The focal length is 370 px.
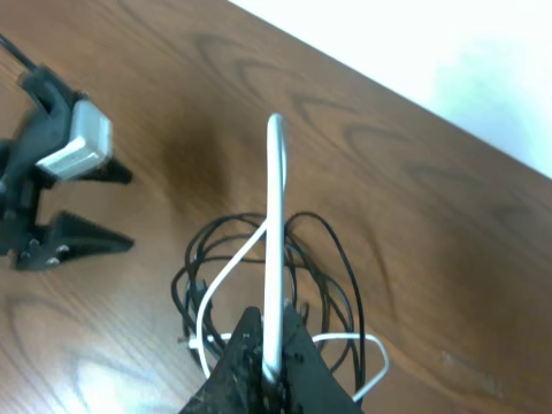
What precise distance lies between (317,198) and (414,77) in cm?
22.8

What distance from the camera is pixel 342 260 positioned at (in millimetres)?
499

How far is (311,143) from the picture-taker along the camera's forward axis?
555mm

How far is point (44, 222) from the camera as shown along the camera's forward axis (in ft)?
1.62

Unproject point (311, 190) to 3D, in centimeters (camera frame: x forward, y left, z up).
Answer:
(53.0, -4.9, 2.3)

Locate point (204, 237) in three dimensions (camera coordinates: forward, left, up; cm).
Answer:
(50.0, 9.7, -4.1)

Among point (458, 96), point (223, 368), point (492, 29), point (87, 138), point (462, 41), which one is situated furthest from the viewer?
point (458, 96)

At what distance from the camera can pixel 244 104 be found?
0.57 meters

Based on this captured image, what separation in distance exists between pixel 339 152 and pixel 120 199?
321mm

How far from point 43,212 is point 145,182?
5.68 inches

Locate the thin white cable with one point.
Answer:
[274,207]

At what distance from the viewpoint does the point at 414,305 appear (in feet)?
1.59

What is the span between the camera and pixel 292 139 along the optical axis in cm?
55.6

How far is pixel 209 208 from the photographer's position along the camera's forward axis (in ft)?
1.68

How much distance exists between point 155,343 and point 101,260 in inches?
5.13

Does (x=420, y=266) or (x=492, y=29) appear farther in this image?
(x=420, y=266)

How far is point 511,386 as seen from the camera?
0.46 m

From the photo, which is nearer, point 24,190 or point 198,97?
point 24,190
